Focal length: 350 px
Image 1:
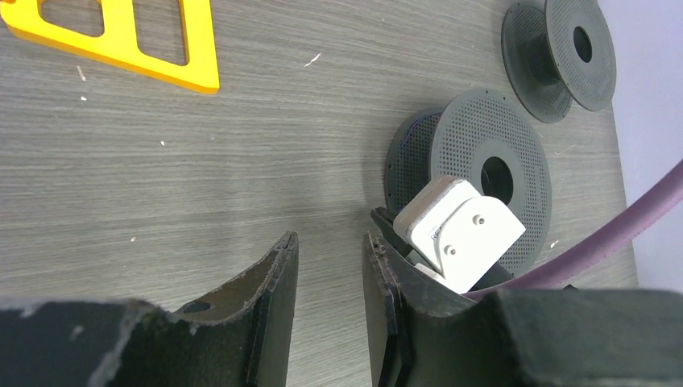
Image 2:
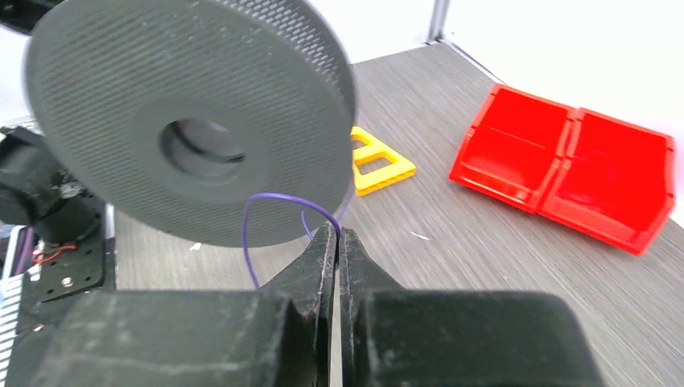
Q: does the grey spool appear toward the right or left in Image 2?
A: left
